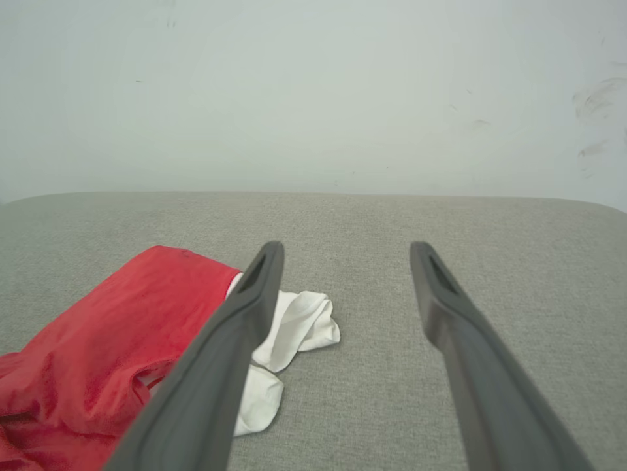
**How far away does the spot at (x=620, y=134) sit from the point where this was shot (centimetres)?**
49.4 cm

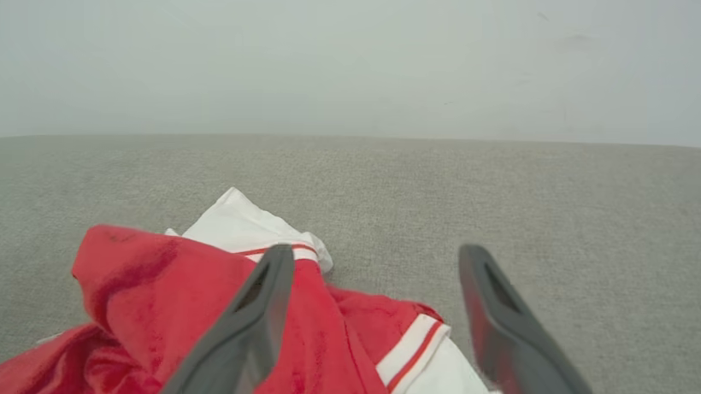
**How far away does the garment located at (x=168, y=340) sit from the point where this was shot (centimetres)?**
20.1 cm

